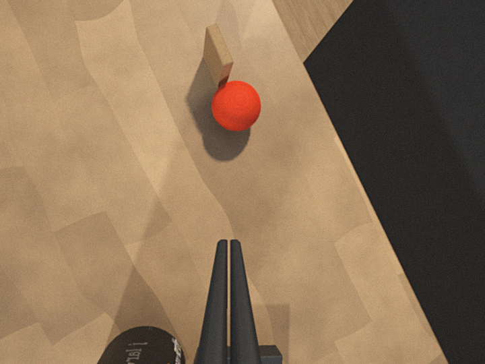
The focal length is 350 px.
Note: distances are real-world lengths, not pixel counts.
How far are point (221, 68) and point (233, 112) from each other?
33 millimetres
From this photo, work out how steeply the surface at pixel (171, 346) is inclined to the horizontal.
90 deg
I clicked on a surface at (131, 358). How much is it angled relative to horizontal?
90 deg
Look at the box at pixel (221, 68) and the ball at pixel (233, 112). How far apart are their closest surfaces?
4 millimetres
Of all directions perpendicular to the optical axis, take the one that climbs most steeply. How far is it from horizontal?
10 deg
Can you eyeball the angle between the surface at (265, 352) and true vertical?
1 deg
